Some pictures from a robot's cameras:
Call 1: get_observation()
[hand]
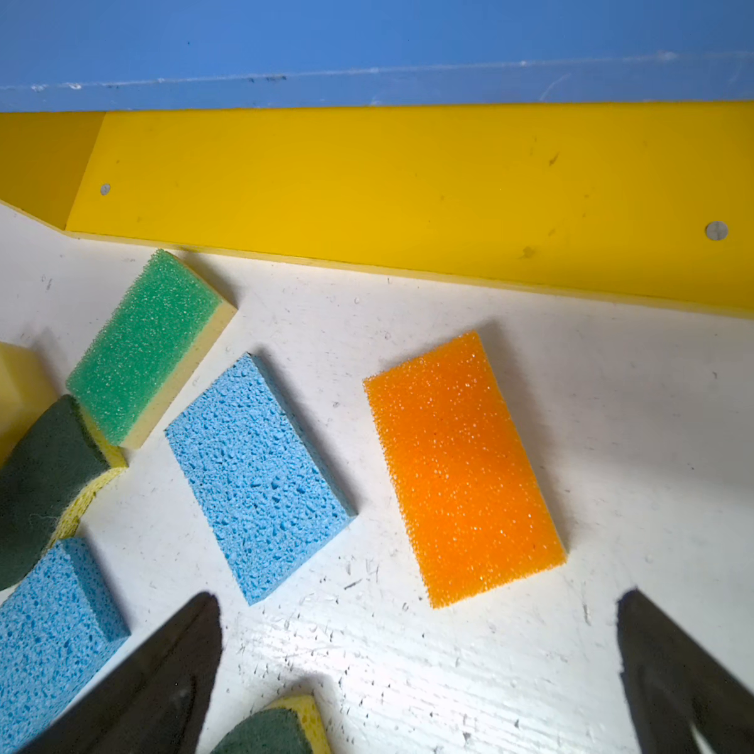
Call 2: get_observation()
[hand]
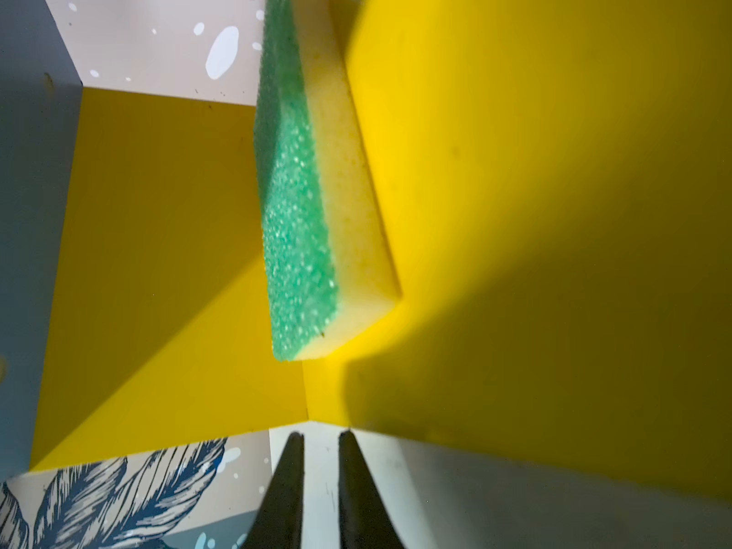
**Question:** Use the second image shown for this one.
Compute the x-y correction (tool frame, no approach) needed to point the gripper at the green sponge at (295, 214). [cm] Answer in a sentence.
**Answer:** It needs 0.6 centimeters left and 6.1 centimeters up.

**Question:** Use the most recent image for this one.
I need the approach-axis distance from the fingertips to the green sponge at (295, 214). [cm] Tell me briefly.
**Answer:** Around 2.4 centimeters forward.

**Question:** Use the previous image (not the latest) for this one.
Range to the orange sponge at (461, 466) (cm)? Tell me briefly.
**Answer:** 21.4 centimeters.

